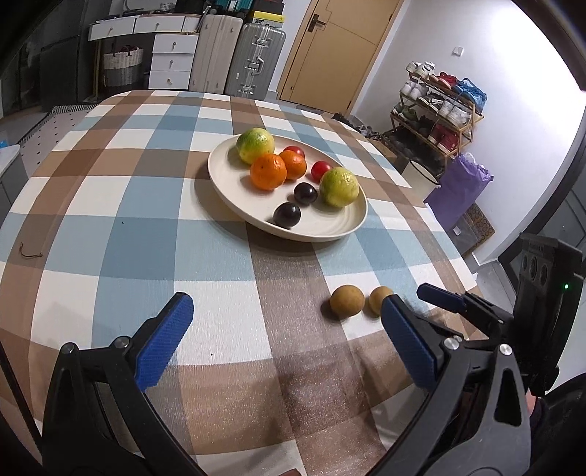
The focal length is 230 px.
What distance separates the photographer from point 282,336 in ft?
0.503

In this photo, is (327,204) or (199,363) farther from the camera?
(327,204)

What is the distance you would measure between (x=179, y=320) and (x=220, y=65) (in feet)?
6.081

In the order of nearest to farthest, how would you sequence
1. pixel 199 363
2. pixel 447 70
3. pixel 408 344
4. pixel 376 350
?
pixel 408 344 < pixel 199 363 < pixel 376 350 < pixel 447 70

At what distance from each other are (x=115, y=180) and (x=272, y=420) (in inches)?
10.59

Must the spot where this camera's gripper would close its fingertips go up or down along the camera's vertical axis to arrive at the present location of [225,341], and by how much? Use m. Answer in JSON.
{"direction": "down", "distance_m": 0.042}

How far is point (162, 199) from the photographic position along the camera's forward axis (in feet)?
0.660

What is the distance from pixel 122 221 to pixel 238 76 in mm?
1749

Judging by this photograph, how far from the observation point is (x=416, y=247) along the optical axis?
0.296m

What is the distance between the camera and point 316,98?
2226 mm

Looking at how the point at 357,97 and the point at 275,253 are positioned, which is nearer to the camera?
the point at 275,253

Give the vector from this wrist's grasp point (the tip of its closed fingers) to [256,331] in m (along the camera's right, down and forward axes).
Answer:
(-0.021, 0.039, 0.019)

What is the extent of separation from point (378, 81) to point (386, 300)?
107.52 inches

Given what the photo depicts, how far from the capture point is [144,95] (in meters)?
0.370

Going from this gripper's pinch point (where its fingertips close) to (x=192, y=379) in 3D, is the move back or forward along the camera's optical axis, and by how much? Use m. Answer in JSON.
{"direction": "back", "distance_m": 0.019}

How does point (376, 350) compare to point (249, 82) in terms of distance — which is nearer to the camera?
point (376, 350)

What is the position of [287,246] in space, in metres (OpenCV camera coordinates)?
(0.001, 0.016, 0.216)

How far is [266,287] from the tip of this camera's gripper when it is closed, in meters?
0.052

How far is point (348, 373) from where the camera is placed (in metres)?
0.145

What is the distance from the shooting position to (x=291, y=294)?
0.181 m

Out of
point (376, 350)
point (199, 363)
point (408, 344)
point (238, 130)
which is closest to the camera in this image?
point (408, 344)

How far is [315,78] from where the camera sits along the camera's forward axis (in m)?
2.030

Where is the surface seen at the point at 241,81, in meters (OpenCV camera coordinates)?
(-0.352, -1.161, 1.476)

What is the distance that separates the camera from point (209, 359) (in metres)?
0.125

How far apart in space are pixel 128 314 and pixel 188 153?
21.7 cm

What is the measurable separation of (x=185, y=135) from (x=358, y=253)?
0.294m

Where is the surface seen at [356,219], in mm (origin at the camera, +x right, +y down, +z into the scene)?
(81, -11, 255)
